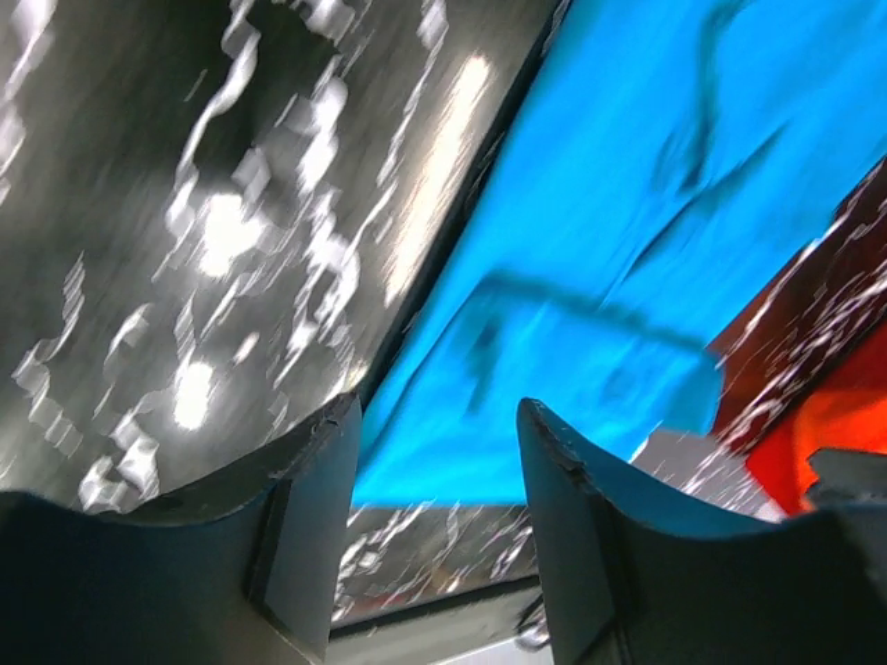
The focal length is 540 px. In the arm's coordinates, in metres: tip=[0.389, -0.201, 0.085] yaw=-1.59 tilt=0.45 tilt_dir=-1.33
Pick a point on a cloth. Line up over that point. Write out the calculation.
Cloth: at (690, 137)
Going straight down, the gripper lands at: (358, 267)
Error right in the image ≈ 0.131 m
Error up in the image ≈ 0.033 m
Image right, in the arm's axes = (cos(yaw), sin(yaw)) = (cos(-1.59), sin(-1.59)) = (-0.019, -1.000)
Image up, in the arm's axes = (-sin(yaw), cos(yaw)) = (1.000, -0.019)
Move = error right × image right + error up × image up = 0.131 × (-0.019, -1.000) + 0.033 × (1.000, -0.019) = (0.031, -0.132) m
Goal = tip + move = (0.389, -0.201) + (0.031, -0.132) = (0.420, -0.333) m
Distance to move = √(0.031² + (-0.132)²) = 0.136 m
Already lined up (within 0.02 m)? 0.136 ≥ 0.02, so no
